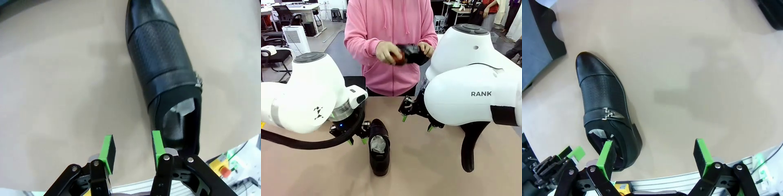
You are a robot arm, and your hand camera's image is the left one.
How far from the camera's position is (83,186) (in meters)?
0.096

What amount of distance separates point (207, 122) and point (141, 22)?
24.7 cm

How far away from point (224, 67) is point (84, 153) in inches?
13.44

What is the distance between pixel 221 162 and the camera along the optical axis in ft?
1.533

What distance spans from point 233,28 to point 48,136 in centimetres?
45.7

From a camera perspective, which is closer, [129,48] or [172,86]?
[172,86]

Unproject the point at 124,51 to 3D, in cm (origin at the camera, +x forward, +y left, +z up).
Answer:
(23.4, 1.1, 7.9)

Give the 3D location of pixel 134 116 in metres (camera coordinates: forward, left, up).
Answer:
(0.265, -0.007, -0.028)

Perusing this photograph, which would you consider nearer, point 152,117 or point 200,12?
point 152,117

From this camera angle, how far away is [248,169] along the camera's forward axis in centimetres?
42.8

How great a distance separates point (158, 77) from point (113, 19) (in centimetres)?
12.7

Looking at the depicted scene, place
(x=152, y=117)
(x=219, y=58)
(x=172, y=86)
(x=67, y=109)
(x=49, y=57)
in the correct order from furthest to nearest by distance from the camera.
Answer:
(x=219, y=58) > (x=67, y=109) > (x=49, y=57) > (x=152, y=117) > (x=172, y=86)

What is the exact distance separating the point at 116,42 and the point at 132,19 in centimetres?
4.9

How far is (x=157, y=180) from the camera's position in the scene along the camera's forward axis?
3.07 inches

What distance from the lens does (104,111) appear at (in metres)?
0.254

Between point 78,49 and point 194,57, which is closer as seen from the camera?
point 78,49

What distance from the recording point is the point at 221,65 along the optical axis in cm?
26.9

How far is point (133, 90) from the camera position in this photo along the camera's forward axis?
9.97 inches

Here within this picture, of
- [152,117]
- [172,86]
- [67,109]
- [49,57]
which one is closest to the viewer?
[172,86]

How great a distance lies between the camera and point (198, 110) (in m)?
0.185

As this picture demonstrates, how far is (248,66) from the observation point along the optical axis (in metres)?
0.283

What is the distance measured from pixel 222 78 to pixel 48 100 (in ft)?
1.153

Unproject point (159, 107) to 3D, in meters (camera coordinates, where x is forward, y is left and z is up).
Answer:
(0.177, -0.035, -0.008)
